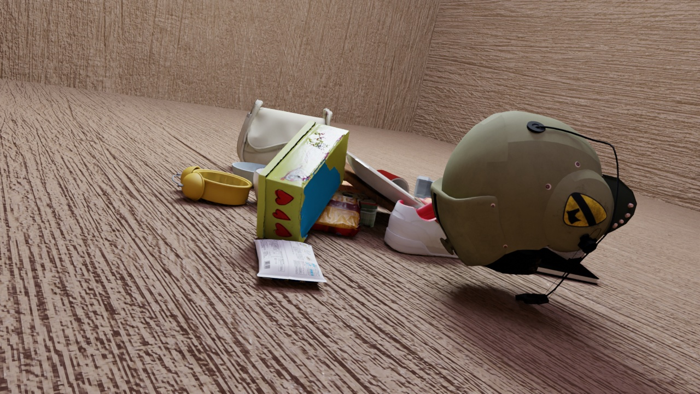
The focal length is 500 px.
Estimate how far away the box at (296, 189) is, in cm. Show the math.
Endpoints: (303, 126), (303, 241)
Physical size ≈ 19.2 cm
Size in the image = 241 - 126 = 115 px
Distance = focal length · physical size / size in the image = 500 · 19.2 / 115 = 83.5 cm
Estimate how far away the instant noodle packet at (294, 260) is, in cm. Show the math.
Endpoints: (257, 274), (326, 280)
Physical size ≈ 9.5 cm
Size in the image = √((326 - 257)² + (280 - 274)²) = 69 px
Distance = focal length · physical size / size in the image = 500 · 9.5 / 69 = 68.8 cm
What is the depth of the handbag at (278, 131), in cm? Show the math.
Endpoints: (242, 124), (330, 124)
Physical size ≈ 21.9 cm
Size in the image = 330 - 242 = 88 px
Distance = focal length · physical size / size in the image = 500 · 21.9 / 88 = 124.4 cm
